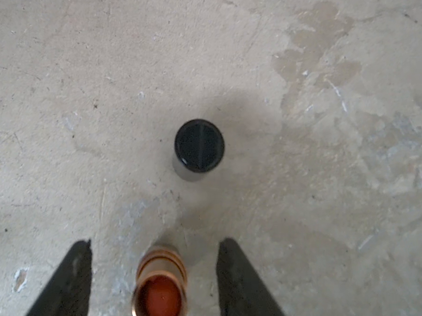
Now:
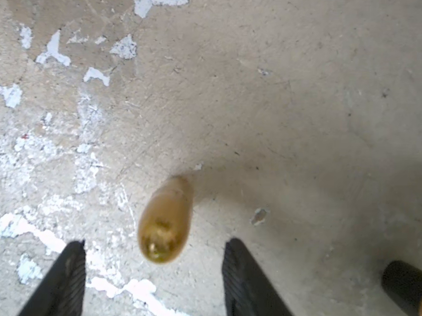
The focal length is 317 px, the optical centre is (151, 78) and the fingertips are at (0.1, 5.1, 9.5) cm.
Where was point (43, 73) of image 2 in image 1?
out of view
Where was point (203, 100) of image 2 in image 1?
out of view
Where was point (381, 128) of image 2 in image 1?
[101, 135]
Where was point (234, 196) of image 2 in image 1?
out of view
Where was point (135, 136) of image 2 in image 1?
out of view
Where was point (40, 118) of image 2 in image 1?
out of view
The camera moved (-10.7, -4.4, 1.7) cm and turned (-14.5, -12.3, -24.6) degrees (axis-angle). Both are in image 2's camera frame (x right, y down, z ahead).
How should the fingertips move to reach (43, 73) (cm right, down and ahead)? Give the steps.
Same point in image 1: out of view, so can't triangulate
Depth ≈ 19.1 cm
Right of the camera = (x - centre x) · depth / focal length = (43 - 151) · 19.1 / 317 = -6.5 cm
Down from the camera = (y - centre y) · depth / focal length = (73 - 78) · 19.1 / 317 = -0.3 cm
From the fingertips = (right, down, depth) - fingertips = (-6.5, -0.3, 19.1) - (0.1, 5.1, 9.5) = (-6.6, -5.4, 9.6) cm
Is that point where the fingertips would close? no
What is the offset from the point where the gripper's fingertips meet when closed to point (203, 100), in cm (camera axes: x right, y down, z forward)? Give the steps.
Same point in image 1: out of view, so can't triangulate
Depth ≈ 17.6 cm
Right of the camera = (x - centre x) · depth / focal length = (203 - 151) · 17.6 / 317 = 2.9 cm
Down from the camera = (y - centre y) · depth / focal length = (100 - 78) · 17.6 / 317 = 1.2 cm
From the fingertips = (right, down, depth) - fingertips = (2.9, 1.2, 17.6) - (0.1, 5.1, 9.5) = (2.8, -3.9, 8.1) cm
Is that point where the fingertips would close? no
